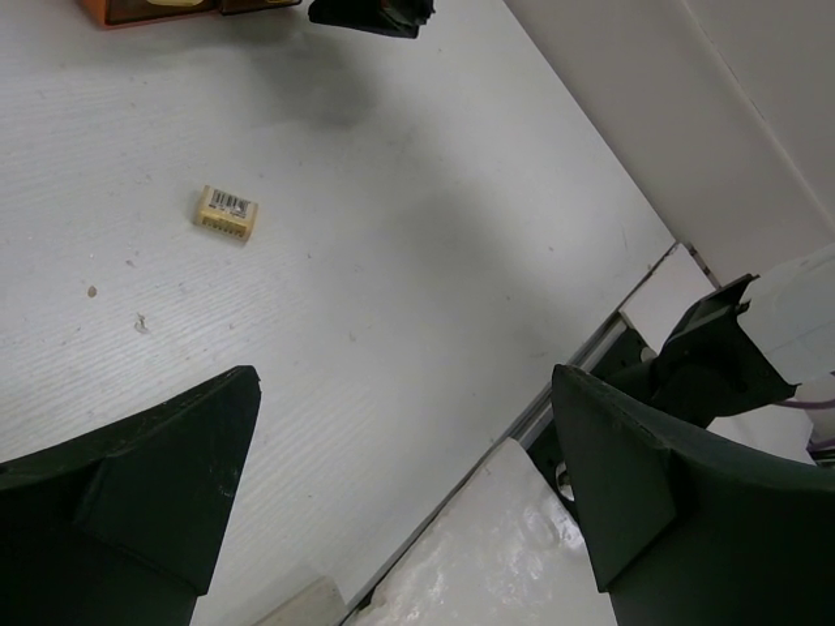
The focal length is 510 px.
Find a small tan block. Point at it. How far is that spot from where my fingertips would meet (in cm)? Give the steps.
Where the fingertips would meet: at (401, 376), depth ≈ 14.9 cm
Small tan block: at (226, 213), depth ≈ 29.8 cm
Ahead = object depth − fingertip depth = 29.8 − 14.9 = 14.9 cm
Right of the fingertips ≈ -10.8 cm
Down from the fingertips ≈ -7.9 cm
Total distance = √(ahead² + right² + down²) = √(14.9² + (-10.8)² + (-7.9)²) = 20.0 cm
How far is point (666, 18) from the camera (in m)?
0.533
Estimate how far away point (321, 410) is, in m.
0.296
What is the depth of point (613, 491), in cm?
10.0
